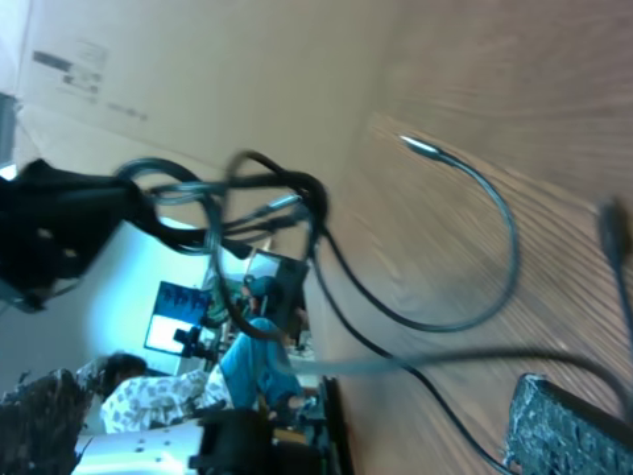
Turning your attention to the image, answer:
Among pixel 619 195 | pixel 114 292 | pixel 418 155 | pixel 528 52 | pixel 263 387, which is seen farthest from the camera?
pixel 114 292

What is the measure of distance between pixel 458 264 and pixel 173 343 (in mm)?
2533

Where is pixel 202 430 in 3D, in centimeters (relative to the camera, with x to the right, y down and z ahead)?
(-12.4, 21.1, 46.3)

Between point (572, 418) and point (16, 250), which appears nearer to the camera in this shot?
point (572, 418)

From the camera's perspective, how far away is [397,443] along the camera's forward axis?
0.42 metres

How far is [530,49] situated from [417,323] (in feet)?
0.93

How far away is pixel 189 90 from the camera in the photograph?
33.71 inches

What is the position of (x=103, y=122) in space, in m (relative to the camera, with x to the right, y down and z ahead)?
(-0.431, -0.234, 0.851)

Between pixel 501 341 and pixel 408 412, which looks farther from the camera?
pixel 408 412

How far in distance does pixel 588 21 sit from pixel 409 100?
0.35m

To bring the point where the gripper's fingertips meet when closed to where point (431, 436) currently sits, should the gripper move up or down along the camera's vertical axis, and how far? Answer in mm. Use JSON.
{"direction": "down", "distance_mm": 136}

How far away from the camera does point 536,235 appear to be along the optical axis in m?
0.32

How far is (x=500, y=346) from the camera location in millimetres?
322

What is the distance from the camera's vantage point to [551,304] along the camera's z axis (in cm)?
28.8

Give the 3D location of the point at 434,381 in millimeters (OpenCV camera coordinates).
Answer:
(106, 130, 388)

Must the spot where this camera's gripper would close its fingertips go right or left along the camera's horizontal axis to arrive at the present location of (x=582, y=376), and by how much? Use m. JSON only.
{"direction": "right", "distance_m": 0.156}

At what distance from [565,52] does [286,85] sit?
60.9 centimetres

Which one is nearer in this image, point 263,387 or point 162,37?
point 162,37

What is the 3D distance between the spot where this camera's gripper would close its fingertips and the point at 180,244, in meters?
0.21

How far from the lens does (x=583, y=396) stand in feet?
0.81

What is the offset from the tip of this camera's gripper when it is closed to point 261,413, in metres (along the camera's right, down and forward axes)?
(-0.061, 0.171, 0.403)

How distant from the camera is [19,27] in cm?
77.5

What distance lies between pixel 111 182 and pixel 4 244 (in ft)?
0.25

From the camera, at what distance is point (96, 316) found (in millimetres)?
3396

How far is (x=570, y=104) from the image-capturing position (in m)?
0.33

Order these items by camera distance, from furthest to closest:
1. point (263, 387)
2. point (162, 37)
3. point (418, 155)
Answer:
point (263, 387)
point (162, 37)
point (418, 155)

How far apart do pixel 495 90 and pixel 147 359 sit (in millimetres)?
2640
